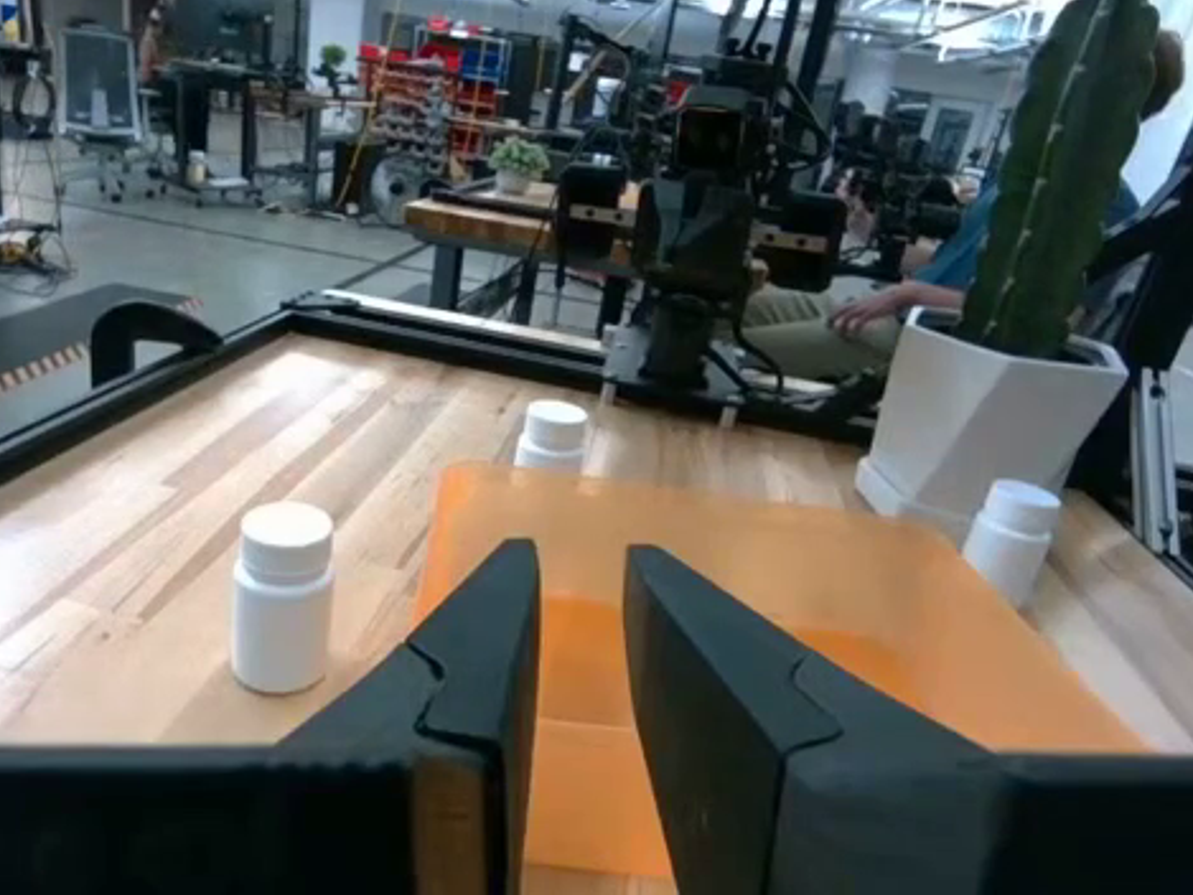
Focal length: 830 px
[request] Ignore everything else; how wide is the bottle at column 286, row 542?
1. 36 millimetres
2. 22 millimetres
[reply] 1
